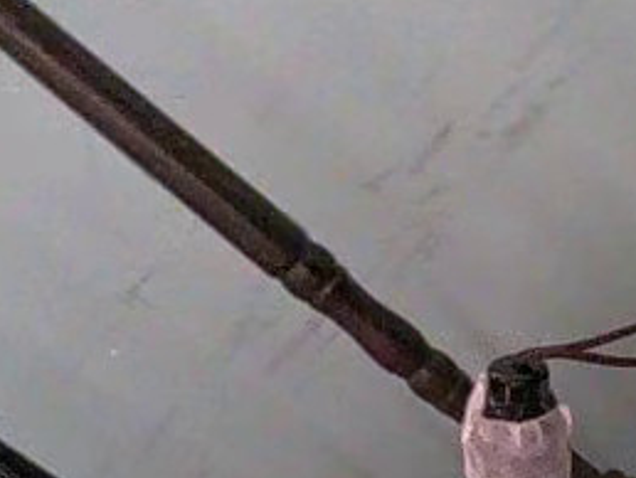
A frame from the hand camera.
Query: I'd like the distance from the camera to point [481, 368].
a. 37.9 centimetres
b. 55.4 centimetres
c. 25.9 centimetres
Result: a
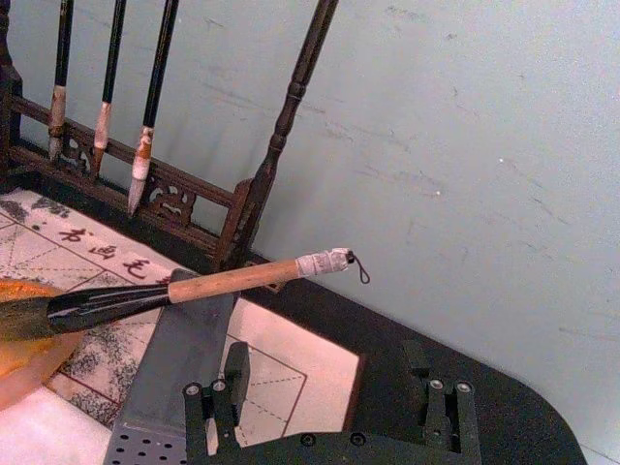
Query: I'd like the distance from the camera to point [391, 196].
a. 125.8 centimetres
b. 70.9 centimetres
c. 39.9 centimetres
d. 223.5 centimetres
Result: c
